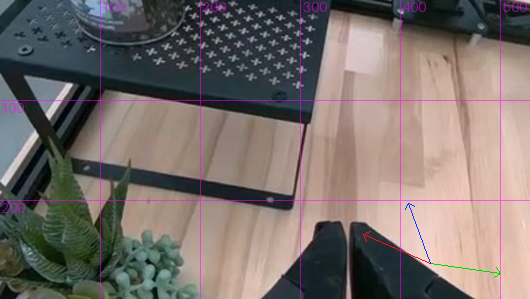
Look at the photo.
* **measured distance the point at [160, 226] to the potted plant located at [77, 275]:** 4.9 inches
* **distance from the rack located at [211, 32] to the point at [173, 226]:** 6.5 inches
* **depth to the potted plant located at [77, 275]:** 10.2 inches
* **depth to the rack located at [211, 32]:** 13.0 inches
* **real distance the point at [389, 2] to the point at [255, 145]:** 12.0 inches
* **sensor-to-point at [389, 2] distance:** 23.2 inches
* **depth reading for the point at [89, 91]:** 18.1 inches
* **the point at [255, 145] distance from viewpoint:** 17.4 inches
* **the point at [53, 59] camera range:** 12.0 inches
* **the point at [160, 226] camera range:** 15.1 inches
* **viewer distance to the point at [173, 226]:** 15.1 inches
